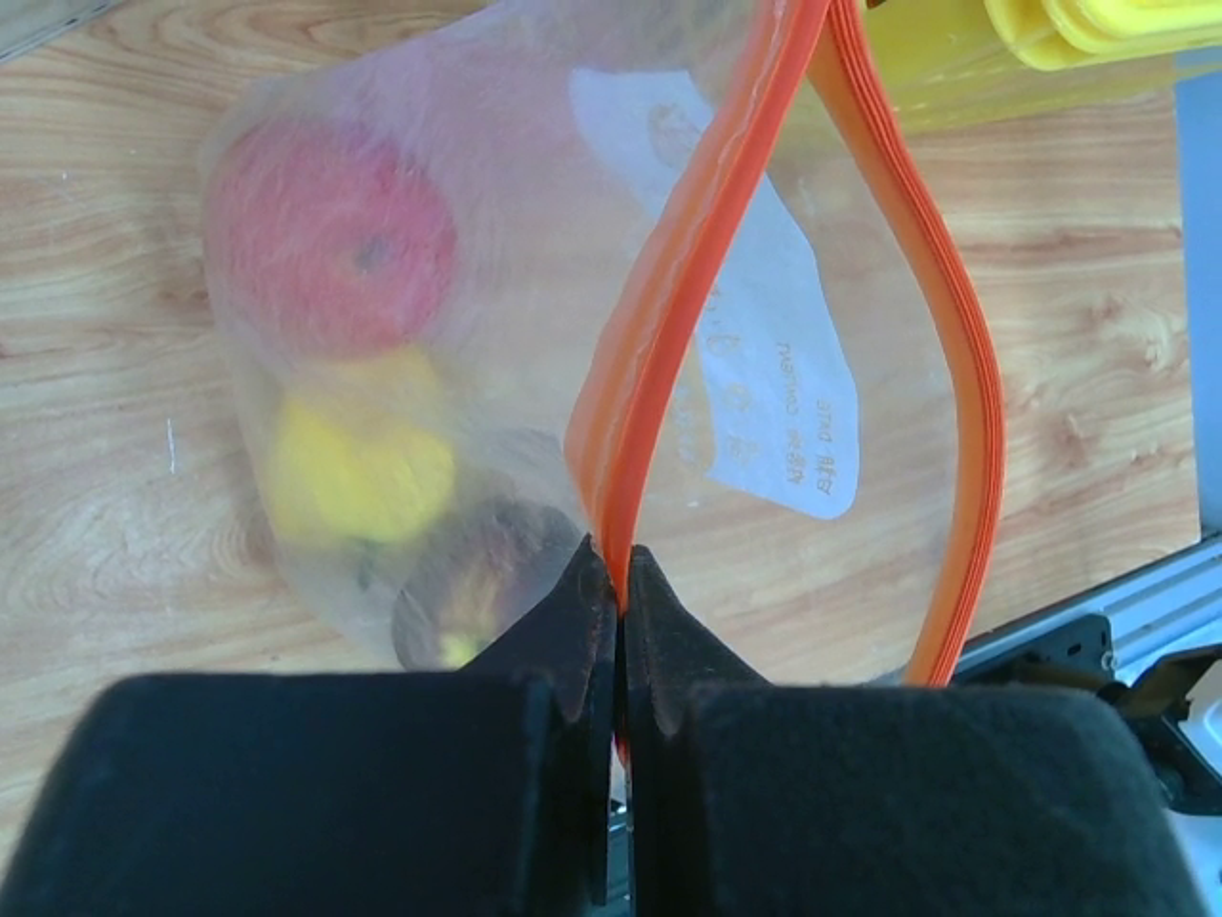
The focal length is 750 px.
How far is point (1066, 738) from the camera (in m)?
0.033
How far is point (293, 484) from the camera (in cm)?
30.4
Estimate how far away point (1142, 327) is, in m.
0.573
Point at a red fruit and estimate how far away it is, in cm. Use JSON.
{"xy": [329, 234], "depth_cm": 30.3}
